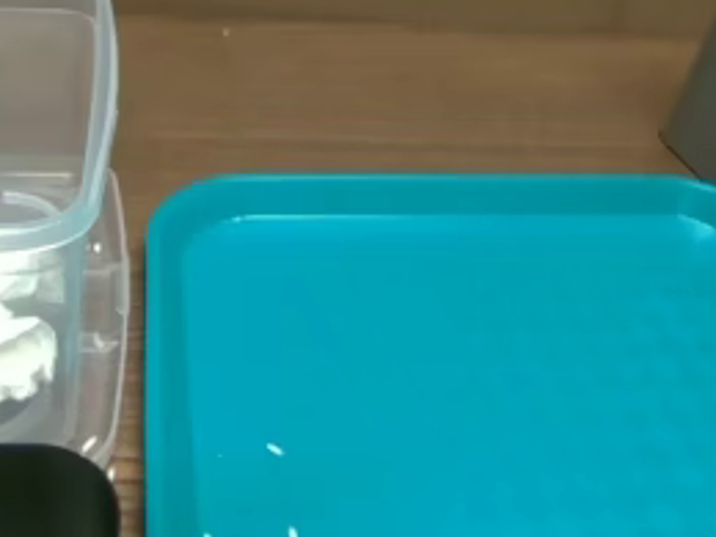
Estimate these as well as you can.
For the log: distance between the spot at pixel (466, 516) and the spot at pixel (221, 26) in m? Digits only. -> 0.392
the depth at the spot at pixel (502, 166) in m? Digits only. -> 0.483
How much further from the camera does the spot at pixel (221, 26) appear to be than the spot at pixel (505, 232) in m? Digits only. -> 0.152
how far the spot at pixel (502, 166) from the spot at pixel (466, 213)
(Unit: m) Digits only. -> 0.062
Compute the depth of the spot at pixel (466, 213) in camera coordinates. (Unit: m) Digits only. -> 0.433
